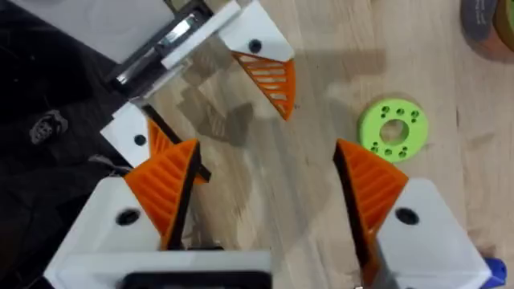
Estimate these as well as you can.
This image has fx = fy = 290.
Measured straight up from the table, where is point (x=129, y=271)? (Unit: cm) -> 36.0
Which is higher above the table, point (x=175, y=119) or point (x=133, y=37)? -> point (x=133, y=37)
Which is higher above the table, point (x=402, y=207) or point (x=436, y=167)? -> point (x=402, y=207)
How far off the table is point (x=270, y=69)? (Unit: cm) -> 16.4
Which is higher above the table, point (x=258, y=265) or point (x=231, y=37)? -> point (x=258, y=265)
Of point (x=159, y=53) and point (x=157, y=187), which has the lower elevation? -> point (x=159, y=53)
